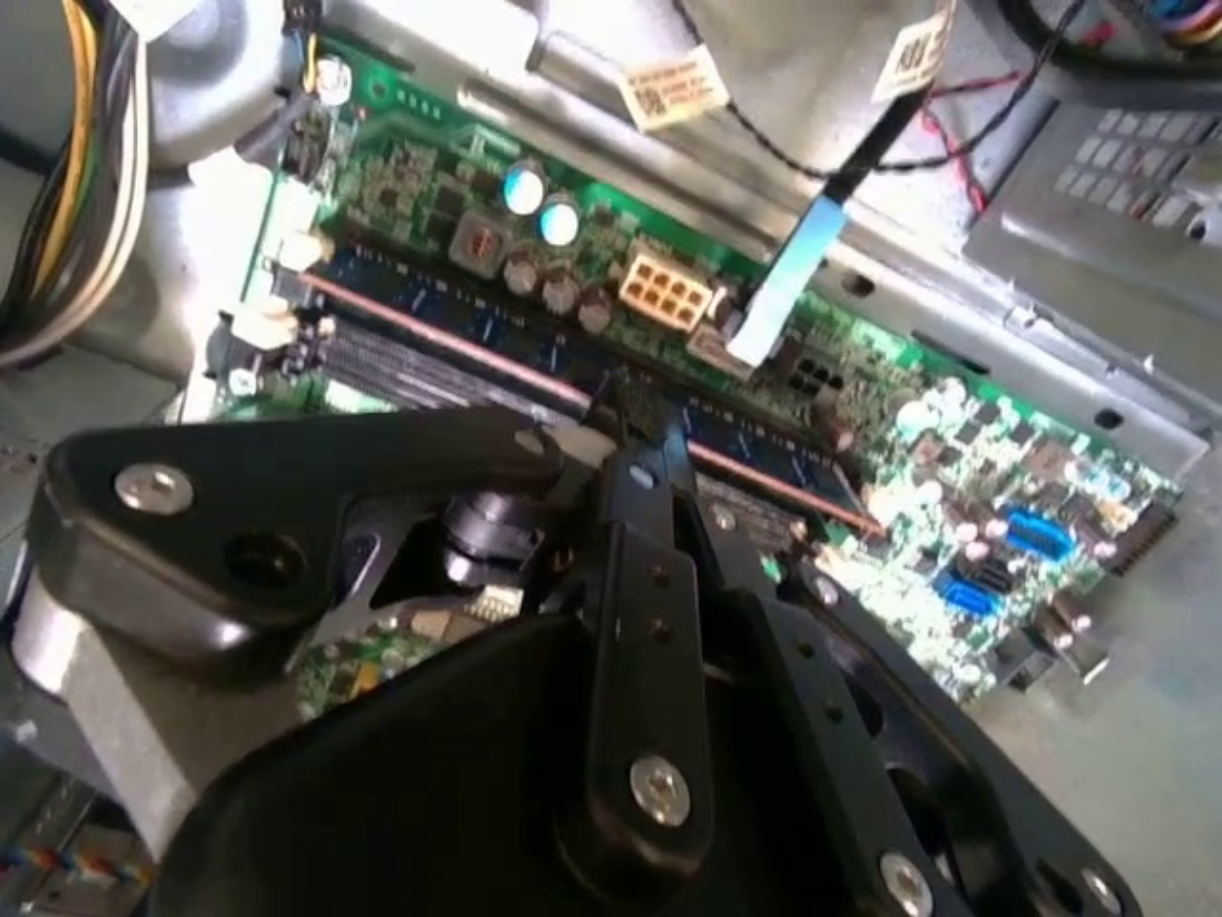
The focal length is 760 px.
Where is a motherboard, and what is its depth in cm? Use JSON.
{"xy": [440, 266], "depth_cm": 16.8}
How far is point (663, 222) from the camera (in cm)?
16.7
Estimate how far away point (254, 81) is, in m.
0.160
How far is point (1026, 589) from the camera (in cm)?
22.2
